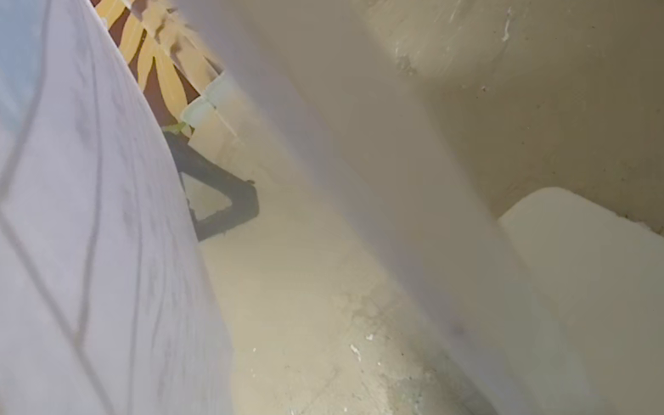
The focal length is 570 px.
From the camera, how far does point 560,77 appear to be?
37.5 cm

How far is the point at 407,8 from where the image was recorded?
517 mm

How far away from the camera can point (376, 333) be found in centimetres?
38.0

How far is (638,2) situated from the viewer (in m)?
0.36

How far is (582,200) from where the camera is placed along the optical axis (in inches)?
12.92

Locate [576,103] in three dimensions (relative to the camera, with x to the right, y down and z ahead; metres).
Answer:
(0.121, -0.051, 0.359)

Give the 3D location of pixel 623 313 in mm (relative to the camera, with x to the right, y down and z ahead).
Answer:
(116, 42, 294)

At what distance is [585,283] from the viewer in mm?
310

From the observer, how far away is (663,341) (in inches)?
11.02

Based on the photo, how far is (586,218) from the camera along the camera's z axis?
32.4 centimetres

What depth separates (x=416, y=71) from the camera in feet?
1.54

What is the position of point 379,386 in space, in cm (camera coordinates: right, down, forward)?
(2.3, 9.8, 36.1)
